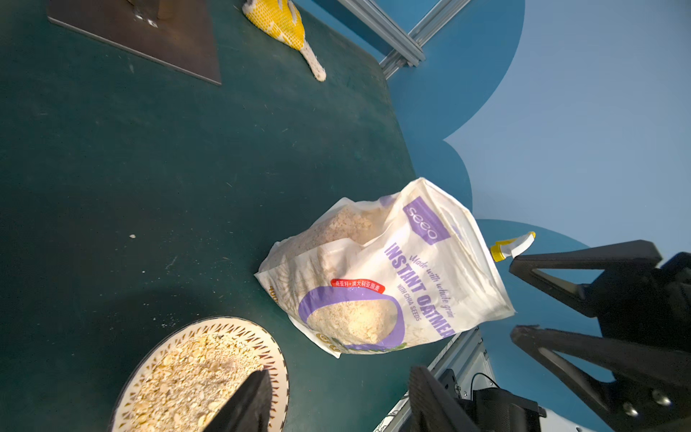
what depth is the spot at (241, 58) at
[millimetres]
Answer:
333
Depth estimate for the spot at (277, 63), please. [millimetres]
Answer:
380
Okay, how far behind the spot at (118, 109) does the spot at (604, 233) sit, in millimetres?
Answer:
252
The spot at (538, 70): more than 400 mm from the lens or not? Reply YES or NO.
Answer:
YES
